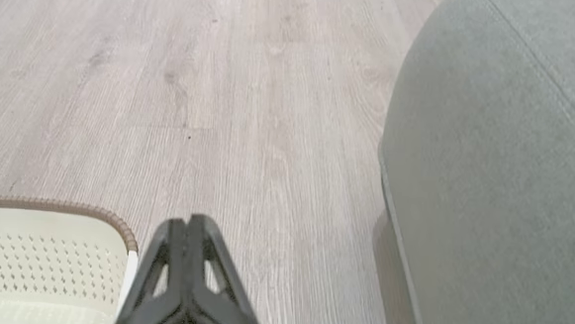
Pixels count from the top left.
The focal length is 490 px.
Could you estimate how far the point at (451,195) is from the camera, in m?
0.424 m.
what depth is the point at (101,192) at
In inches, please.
The depth is 27.6 in.
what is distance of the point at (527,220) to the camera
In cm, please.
The depth is 33.2 cm.
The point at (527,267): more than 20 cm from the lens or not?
Yes.
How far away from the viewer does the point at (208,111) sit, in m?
Approximately 0.870 m.
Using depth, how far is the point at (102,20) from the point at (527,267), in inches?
41.2 in or so.
